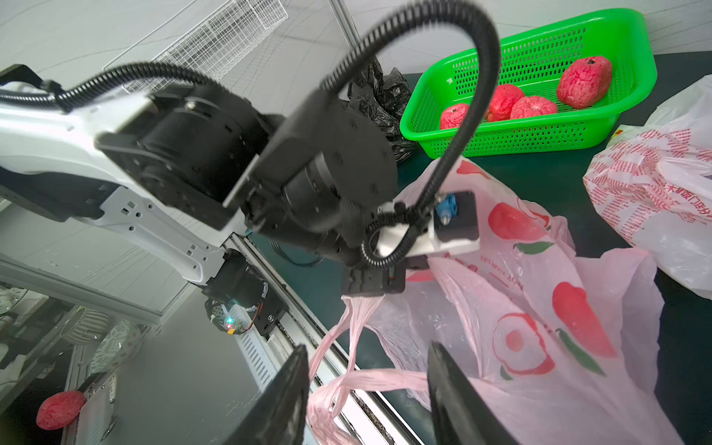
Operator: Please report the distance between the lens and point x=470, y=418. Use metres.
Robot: Around 0.06 m.
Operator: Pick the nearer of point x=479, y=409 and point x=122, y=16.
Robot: Point x=479, y=409 is nearer.
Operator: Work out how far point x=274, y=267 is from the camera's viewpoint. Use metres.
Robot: I'd estimate 0.60 m.
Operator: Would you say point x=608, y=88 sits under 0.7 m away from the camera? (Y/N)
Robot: Y.
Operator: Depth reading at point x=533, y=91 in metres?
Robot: About 0.53 m from the camera.
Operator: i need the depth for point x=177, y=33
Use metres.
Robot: Roughly 0.57 m from the viewpoint.
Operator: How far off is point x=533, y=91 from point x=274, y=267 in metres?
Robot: I'd say 0.68 m.
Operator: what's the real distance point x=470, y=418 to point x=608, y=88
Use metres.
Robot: Around 0.59 m, point to point.
